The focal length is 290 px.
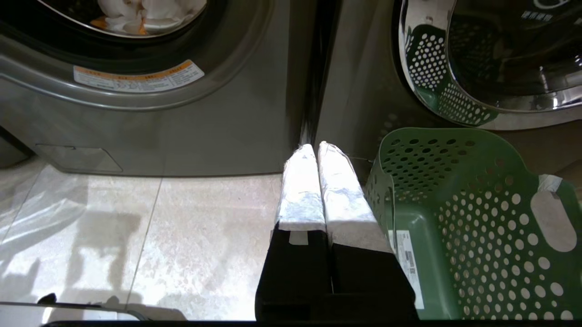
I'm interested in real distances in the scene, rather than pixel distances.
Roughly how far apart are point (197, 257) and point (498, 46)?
28.66 inches

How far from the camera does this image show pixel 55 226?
730 millimetres

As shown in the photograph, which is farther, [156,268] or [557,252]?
[156,268]

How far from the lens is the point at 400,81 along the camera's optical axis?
19.61 inches

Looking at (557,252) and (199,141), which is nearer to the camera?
(557,252)

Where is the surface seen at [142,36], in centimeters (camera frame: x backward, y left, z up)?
(-58.2, 29.2, 25.5)

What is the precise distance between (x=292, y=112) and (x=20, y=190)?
0.76 m

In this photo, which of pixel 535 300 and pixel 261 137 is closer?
pixel 535 300

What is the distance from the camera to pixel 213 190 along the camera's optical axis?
80.3cm

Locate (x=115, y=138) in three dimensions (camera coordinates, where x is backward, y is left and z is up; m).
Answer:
(-0.652, 0.388, 0.057)

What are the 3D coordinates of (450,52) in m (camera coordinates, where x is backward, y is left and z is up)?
(-0.442, -0.247, 0.171)

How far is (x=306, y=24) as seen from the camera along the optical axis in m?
0.47

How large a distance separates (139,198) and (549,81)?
3.065 ft

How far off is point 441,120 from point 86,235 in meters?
0.85

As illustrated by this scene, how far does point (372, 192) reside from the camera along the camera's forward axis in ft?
1.82

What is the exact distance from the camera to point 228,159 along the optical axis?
743mm

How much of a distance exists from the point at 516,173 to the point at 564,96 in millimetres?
156

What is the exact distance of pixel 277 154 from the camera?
0.74 metres

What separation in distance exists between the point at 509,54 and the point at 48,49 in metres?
0.77

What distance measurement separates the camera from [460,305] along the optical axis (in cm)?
65.8

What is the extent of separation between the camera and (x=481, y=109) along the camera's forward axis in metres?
0.53
